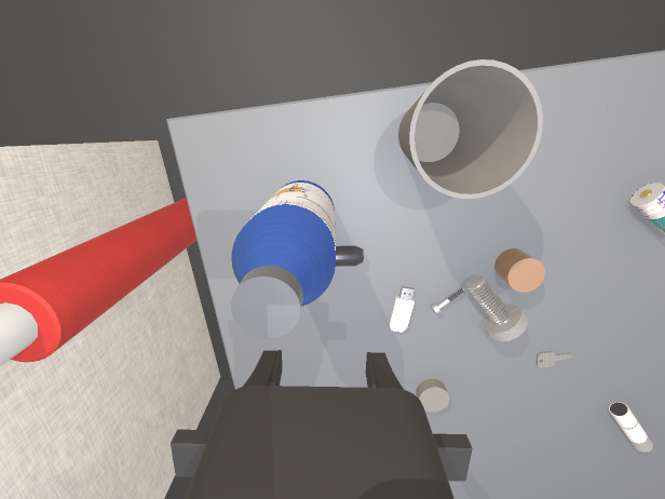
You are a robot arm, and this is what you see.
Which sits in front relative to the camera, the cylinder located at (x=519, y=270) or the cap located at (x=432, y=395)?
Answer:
The cylinder is nearer.
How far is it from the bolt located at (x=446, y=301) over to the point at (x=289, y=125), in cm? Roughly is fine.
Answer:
Straight line: 22 cm.
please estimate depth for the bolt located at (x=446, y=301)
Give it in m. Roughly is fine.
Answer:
The depth is 0.36 m.
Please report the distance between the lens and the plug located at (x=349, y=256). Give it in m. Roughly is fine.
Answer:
The camera is 0.33 m from the plug located at (x=349, y=256).
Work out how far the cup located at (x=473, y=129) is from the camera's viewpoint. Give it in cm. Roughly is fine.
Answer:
I'd estimate 29 cm.
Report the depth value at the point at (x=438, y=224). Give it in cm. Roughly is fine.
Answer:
34 cm from the camera.
